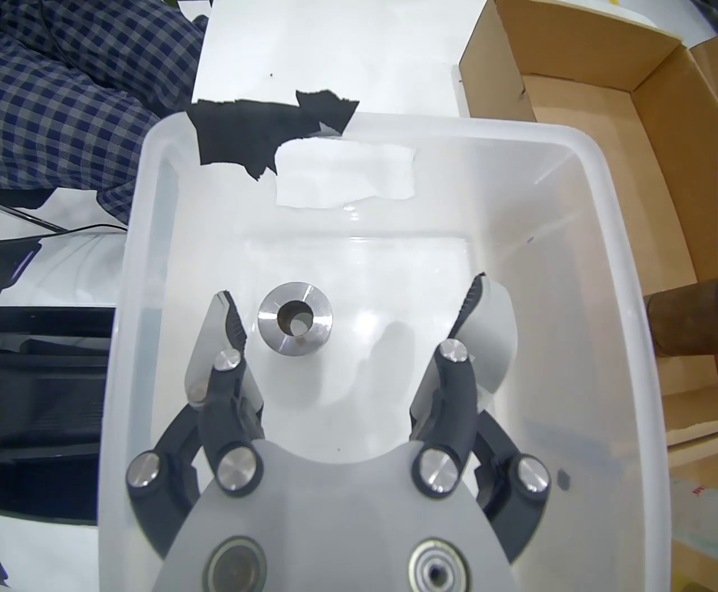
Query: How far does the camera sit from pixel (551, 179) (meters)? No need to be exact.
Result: 0.13 meters
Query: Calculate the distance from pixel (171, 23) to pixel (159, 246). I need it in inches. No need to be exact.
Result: 17 inches
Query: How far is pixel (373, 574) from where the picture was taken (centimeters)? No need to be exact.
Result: 4 centimeters
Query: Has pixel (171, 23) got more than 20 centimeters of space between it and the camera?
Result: yes
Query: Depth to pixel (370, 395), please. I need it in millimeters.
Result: 177 millimeters
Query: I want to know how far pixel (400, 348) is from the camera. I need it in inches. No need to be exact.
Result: 7 inches
